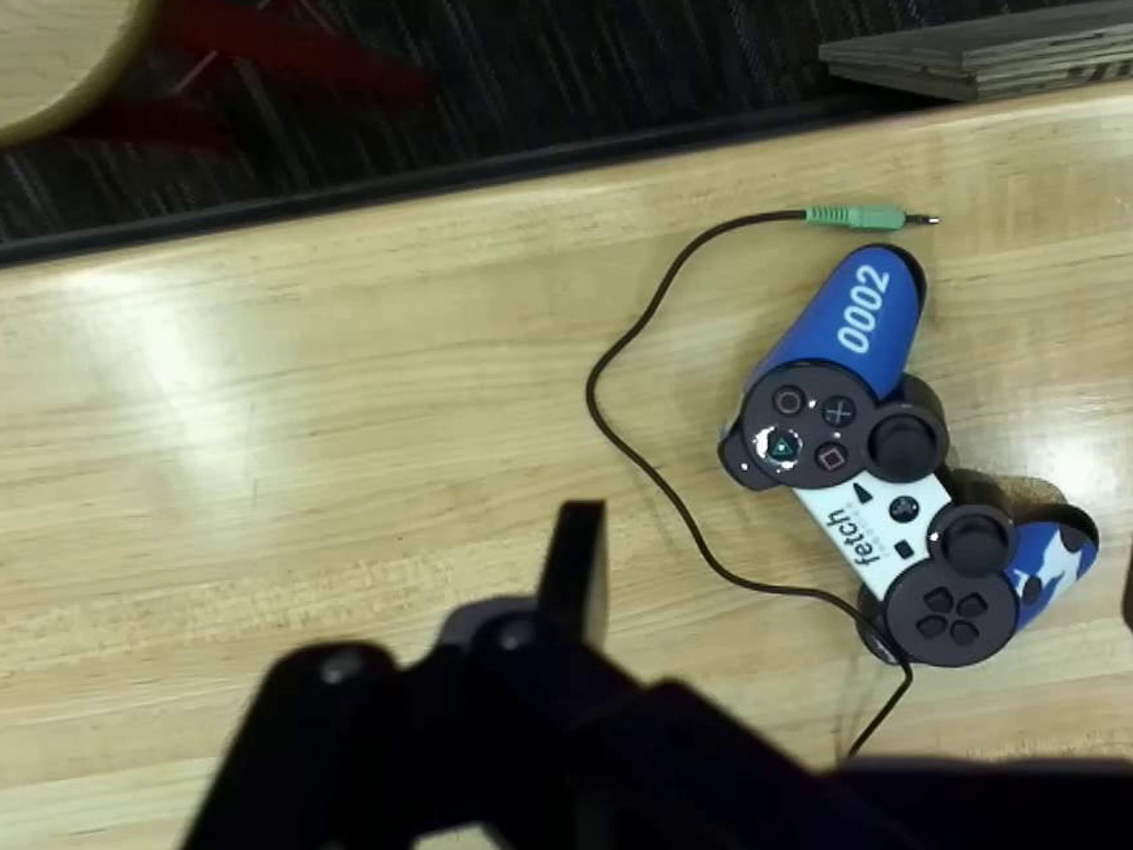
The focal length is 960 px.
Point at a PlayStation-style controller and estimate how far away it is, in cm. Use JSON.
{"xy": [836, 436], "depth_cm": 32.2}
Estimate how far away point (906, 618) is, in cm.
34.6
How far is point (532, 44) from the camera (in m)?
1.087
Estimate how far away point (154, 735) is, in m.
0.405
